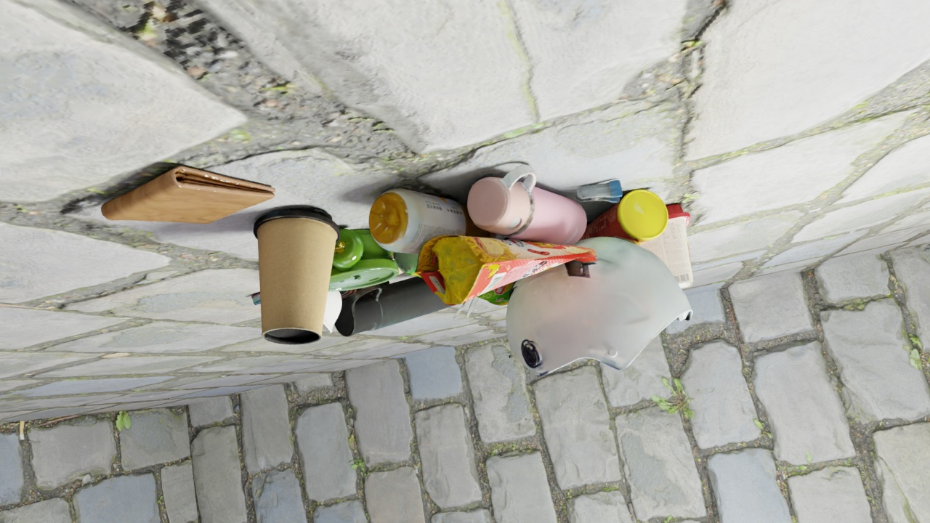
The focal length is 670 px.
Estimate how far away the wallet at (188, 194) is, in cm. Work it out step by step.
Edges: (101, 212), (274, 188)
Physical size across the line of sight ≈ 15.8 cm
Size in the image = √((274 - 101)² + (212 - 188)²) = 175 px
Depth = focal length · physical size / size in the image = 670 · 15.8 / 175 = 60.5 cm
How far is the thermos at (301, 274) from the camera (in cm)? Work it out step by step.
Edges: (296, 204), (296, 344)
Physical size across the line of sight ≈ 15.0 cm
Size in the image = 344 - 204 = 140 px
Depth = focal length · physical size / size in the image = 670 · 15.0 / 140 = 71.8 cm
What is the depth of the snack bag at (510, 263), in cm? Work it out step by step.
Edges: (417, 261), (595, 260)
Physical size across the line of sight ≈ 20.1 cm
Size in the image = √((595 - 417)² + (261 - 260)²) = 178 px
Depth = focal length · physical size / size in the image = 670 · 20.1 / 178 = 75.7 cm
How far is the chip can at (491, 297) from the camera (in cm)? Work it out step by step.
Edges: (395, 261), (510, 296)
Physical size across the line of sight ≈ 16.4 cm
Size in the image = √((510 - 395)² + (296 - 261)²) = 120 px
Depth = focal length · physical size / size in the image = 670 · 16.4 / 120 = 91.6 cm
